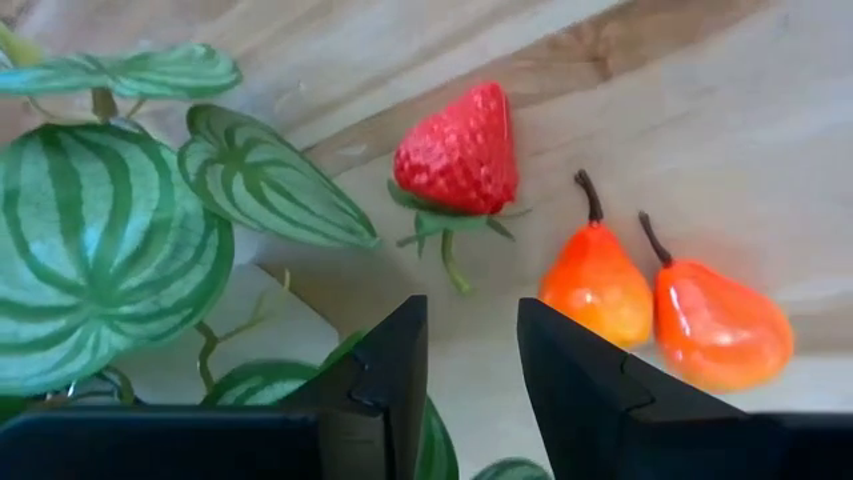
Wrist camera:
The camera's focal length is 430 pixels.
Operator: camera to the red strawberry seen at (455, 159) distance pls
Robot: Around 10.4 centimeters.
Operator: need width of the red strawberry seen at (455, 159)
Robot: Around 3.0 centimeters.
